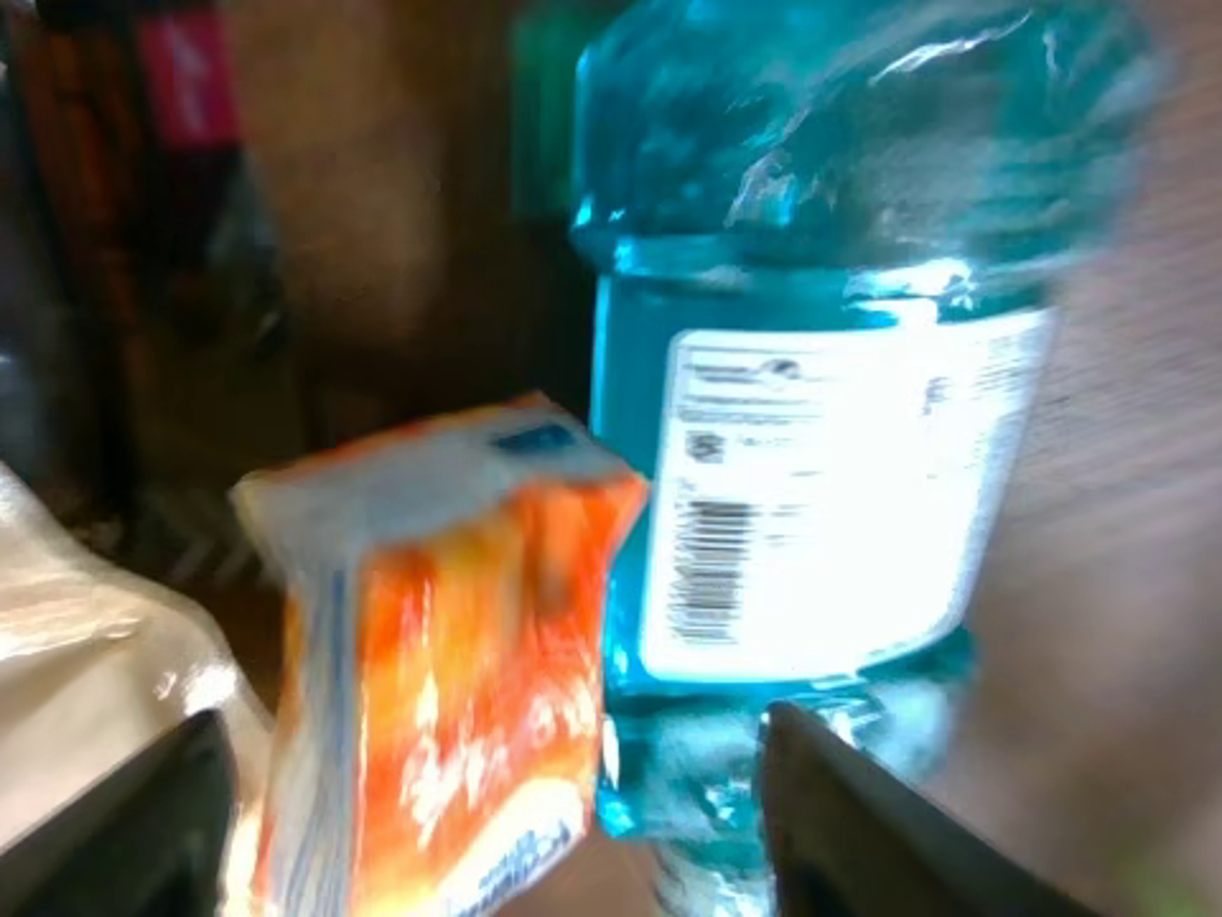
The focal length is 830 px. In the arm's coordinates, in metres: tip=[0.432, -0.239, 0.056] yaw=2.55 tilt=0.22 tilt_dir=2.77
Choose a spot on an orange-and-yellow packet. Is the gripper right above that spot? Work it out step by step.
Orange-and-yellow packet: at (439, 533)
Where the gripper would land: (479, 704)
Error right in the image ~ -0.004 m
Error up in the image ~ 0.024 m
Image right, in the arm's axes = (cos(yaw), sin(yaw)) = (cos(2.55), sin(2.55)) = (-0.830, 0.558)
Image up, in the arm's axes = (-sin(yaw), cos(yaw)) = (-0.558, -0.830)
Move = error right * image right + error up * image up = -0.004 * (-0.830, 0.558) + 0.024 * (-0.558, -0.830) = (-0.010, -0.022) m
Target = tip + move = (0.432, -0.239) + (-0.010, -0.022) = (0.422, -0.261) m
Distance to move = sqrt((-0.010)**2 + (-0.022)**2) = 0.024 m
Lined up (within 0.02 m)? 0.024 >= 0.02, so no
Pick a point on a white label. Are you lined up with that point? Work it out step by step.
White label: at (841, 431)
Where the gripper would land: (479, 704)
Error right in the image ~ 0.055 m
Error up in the image ~ 0.027 m
Image right, in the arm's axes = (cos(yaw), sin(yaw)) = (cos(2.55), sin(2.55)) = (-0.830, 0.558)
Image up, in the arm's axes = (-sin(yaw), cos(yaw)) = (-0.558, -0.830)
Move = error right * image right + error up * image up = 0.055 * (-0.830, 0.558) + 0.027 * (-0.558, -0.830) = (-0.061, 0.008) m
Target = tip + move = (0.432, -0.239) + (-0.061, 0.008) = (0.371, -0.231) m
Distance to move = sqrt((-0.061)**2 + 0.008**2) = 0.062 m
Lined up (within 0.02 m)? 0.062 >= 0.02, so no
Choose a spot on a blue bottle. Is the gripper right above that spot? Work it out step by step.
Blue bottle: at (859, 156)
Where the gripper would land: (479, 704)
Error right in the image ~ 0.052 m
Error up in the image ~ 0.064 m
Image right, in the arm's axes = (cos(yaw), sin(yaw)) = (cos(2.55), sin(2.55)) = (-0.830, 0.558)
Image up, in the arm's axes = (-sin(yaw), cos(yaw)) = (-0.558, -0.830)
Move = error right * image right + error up * image up = 0.052 * (-0.830, 0.558) + 0.064 * (-0.558, -0.830) = (-0.079, -0.024) m
Target = tip + move = (0.432, -0.239) + (-0.079, -0.024) = (0.353, -0.263) m
Distance to move = sqrt((-0.079)**2 + (-0.024)**2) = 0.083 m
Lined up (within 0.02 m)? 0.083 >= 0.02, so no
